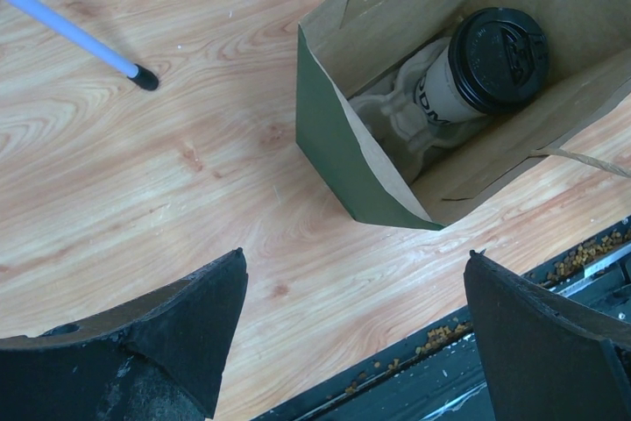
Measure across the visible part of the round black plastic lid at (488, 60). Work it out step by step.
Physical size ≈ 8.6 cm
Opposite edges: (449, 60), (548, 60)
Apparent size = 548 − 449 = 99 px
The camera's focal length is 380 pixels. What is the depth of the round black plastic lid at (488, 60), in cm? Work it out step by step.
Depth = focal length × physical size ÷ apparent size = 380 × 8.6 ÷ 99 = 33.0 cm
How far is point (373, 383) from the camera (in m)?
0.445
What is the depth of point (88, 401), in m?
0.061
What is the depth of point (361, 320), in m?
0.435
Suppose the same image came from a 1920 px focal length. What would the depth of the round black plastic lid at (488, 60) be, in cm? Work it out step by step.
Depth = focal length × physical size ÷ apparent size = 1920 × 8.6 ÷ 99 = 166.8 cm
